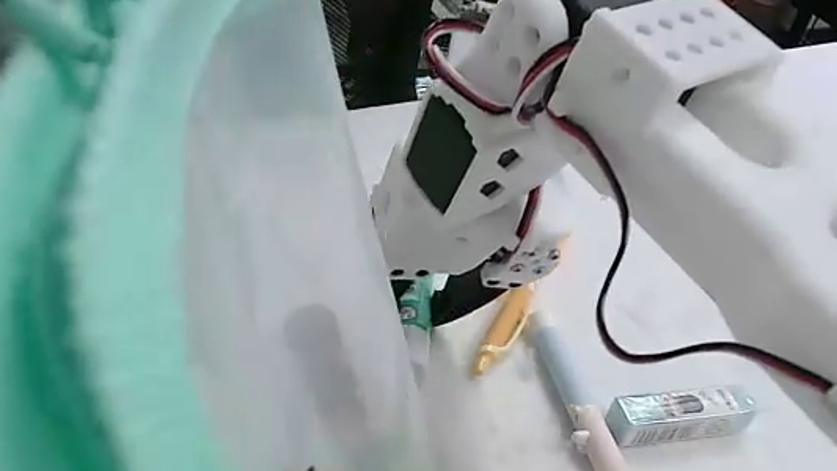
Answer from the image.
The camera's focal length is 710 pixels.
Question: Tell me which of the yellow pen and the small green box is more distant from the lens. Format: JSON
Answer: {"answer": "yellow pen"}

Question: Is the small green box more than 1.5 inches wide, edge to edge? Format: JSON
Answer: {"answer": false}

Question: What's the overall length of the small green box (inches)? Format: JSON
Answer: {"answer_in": 2.4}

